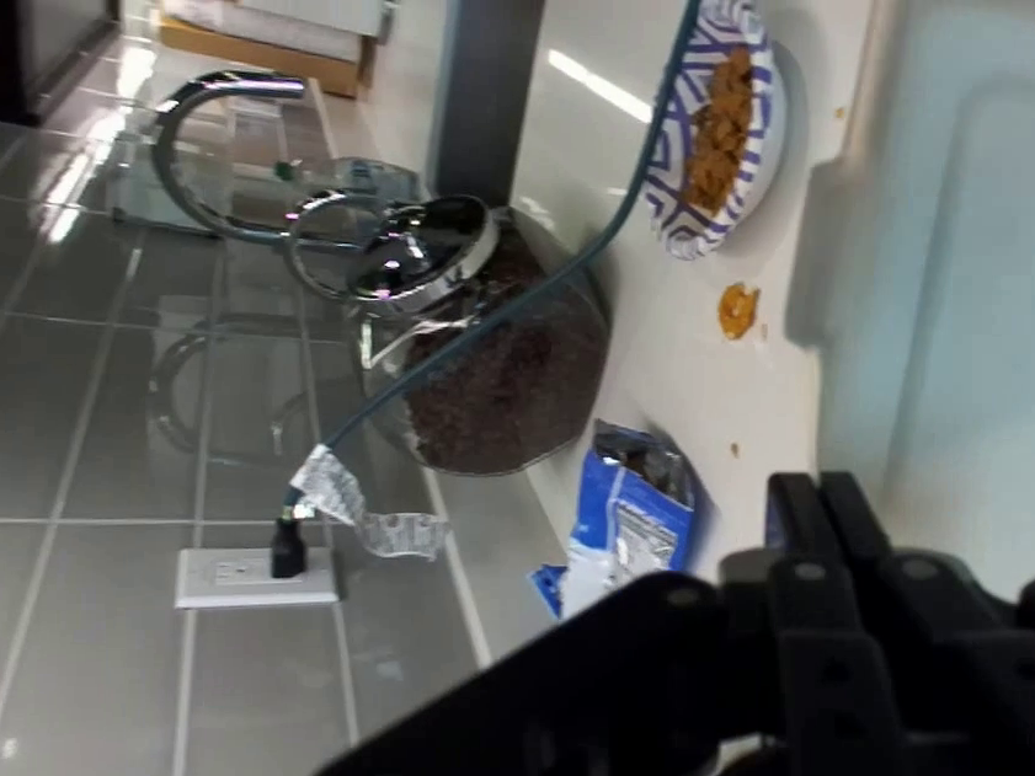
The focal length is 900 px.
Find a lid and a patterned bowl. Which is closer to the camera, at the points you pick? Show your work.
Lid: pixel (432, 247), depth ≈ 71.9 cm
Patterned bowl: pixel (689, 229), depth ≈ 58.1 cm
Depths: 58.1 < 71.9
Closer: patterned bowl
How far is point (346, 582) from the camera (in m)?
0.746
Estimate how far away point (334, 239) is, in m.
1.229
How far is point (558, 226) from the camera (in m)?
0.896
